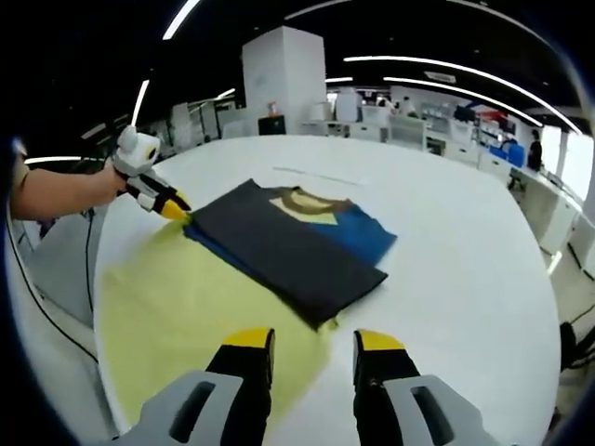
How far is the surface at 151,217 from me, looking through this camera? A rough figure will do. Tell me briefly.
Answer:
About 380 millimeters.
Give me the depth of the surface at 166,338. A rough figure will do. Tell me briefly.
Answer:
Approximately 144 millimeters.
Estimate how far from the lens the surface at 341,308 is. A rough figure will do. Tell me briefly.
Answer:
Approximately 159 millimeters.
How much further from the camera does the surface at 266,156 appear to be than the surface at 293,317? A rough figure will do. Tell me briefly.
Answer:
Approximately 531 millimeters.
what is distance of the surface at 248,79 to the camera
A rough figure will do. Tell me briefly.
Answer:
Its depth is about 2496 millimeters.
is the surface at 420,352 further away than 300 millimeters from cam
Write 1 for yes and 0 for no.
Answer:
0
